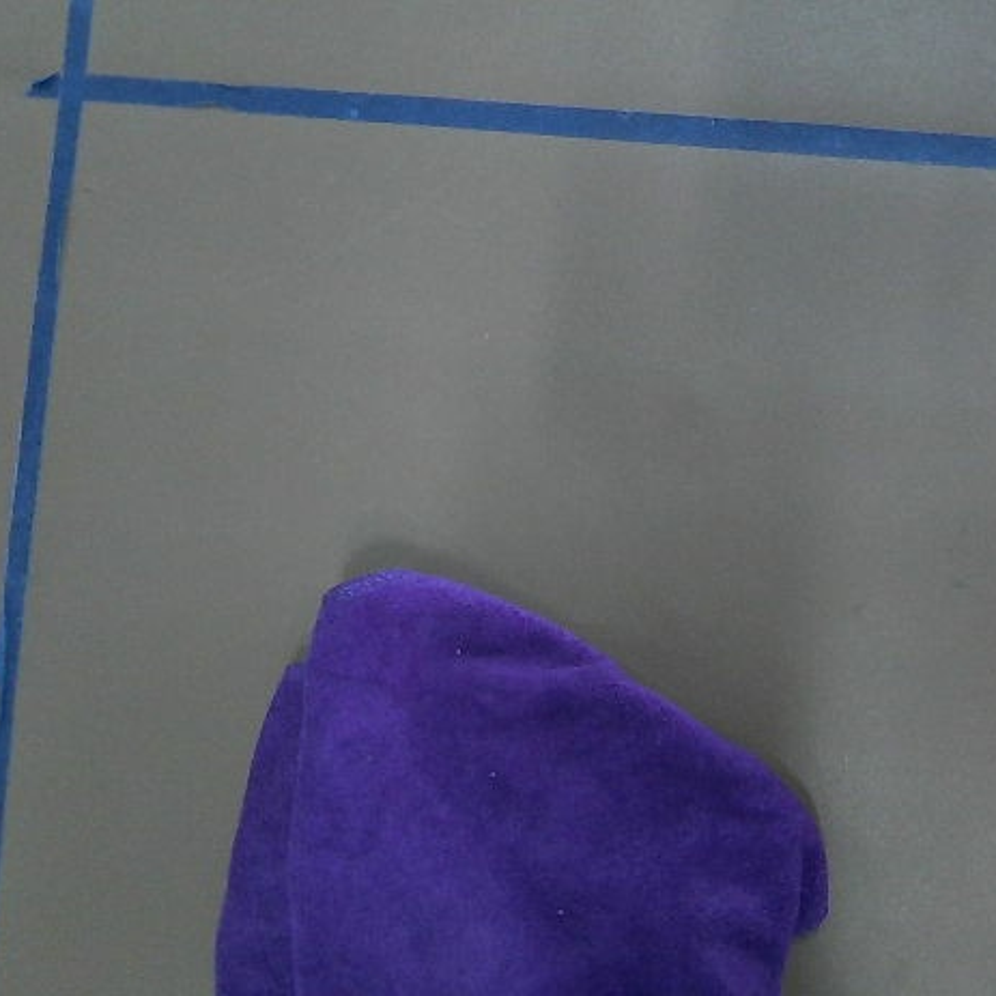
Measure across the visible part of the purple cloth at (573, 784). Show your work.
Real span ≈ 18.5 cm
Edge pixels: (250, 784), (781, 784)
Apparent span = 781 - 250 = 531 px
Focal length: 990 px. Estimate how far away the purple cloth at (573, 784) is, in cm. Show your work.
Depth = focal length * real span / apparent span = 990 * 18.5 / 531 = 34.5 cm
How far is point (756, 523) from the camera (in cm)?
33.4
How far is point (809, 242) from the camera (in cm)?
32.9
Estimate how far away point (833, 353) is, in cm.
32.8
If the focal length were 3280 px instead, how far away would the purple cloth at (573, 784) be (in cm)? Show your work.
Depth = focal length * real span / apparent span = 3280 * 18.5 / 531 = 114.3 cm
